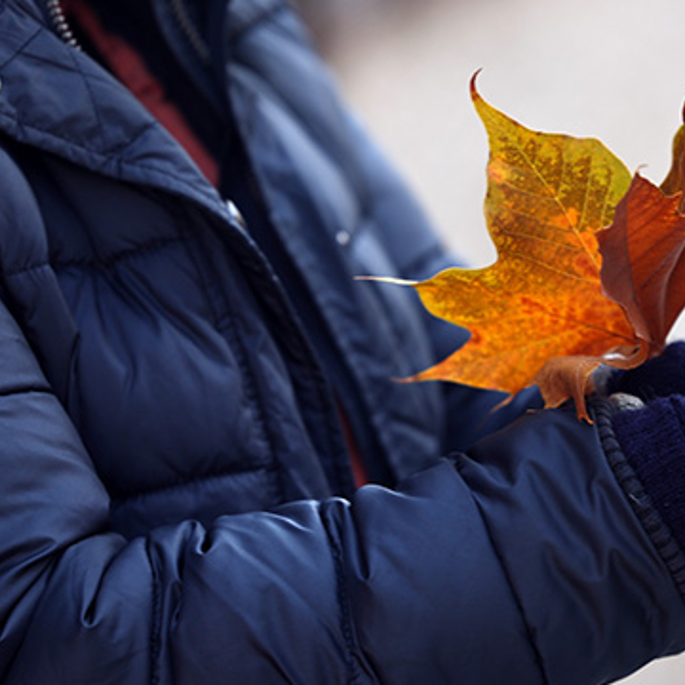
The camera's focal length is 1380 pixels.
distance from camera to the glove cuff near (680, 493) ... 49.6 centimetres
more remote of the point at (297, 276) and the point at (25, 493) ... the point at (297, 276)
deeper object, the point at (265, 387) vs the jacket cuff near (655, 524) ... the point at (265, 387)
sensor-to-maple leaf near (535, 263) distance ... 50.7 centimetres
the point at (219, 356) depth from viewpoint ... 57.3 centimetres
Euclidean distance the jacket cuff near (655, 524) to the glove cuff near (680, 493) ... 1.5 centimetres
